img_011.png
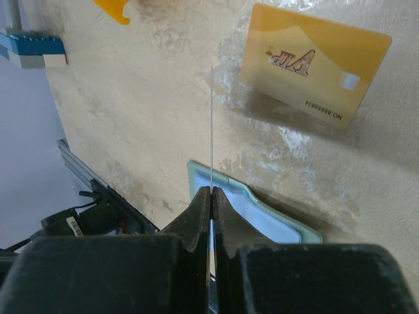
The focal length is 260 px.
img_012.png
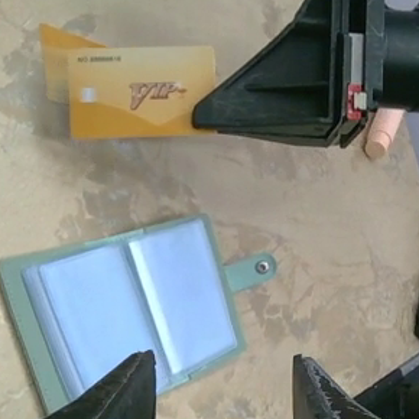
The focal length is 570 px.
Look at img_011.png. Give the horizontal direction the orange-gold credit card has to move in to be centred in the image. left
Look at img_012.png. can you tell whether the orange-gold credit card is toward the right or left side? left
